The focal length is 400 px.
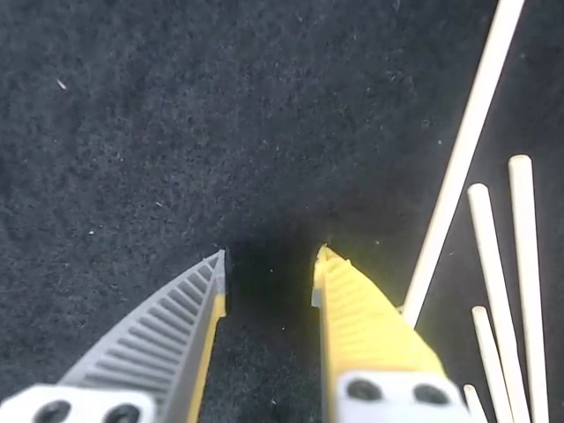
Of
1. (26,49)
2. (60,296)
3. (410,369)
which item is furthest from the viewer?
(60,296)

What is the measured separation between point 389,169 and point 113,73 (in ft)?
0.280

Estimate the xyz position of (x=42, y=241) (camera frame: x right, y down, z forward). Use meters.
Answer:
(-0.072, 0.011, 0.127)

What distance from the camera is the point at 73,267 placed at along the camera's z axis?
0.425ft

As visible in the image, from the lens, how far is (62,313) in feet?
0.440

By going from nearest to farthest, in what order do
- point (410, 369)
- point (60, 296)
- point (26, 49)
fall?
point (410, 369) → point (26, 49) → point (60, 296)

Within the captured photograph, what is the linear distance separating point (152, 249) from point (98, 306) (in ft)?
0.091

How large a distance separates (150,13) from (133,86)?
0.020 metres

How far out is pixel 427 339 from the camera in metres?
0.143

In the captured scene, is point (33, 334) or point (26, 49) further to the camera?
point (33, 334)

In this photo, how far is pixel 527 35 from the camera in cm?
11.3

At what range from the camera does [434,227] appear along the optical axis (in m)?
0.128

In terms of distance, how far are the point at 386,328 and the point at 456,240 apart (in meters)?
0.057

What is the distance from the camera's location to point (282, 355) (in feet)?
0.468

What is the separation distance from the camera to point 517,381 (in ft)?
0.485

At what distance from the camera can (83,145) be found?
0.118m

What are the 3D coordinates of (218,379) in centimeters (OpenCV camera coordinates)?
(-1.9, 6.2, 14.5)

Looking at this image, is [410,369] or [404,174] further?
[404,174]

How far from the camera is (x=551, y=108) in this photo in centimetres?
12.0

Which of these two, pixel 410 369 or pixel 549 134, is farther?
pixel 549 134

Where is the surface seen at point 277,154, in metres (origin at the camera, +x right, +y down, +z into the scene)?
(0.001, -0.016, 0.121)

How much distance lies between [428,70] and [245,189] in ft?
0.208

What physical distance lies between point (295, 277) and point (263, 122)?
0.170 feet
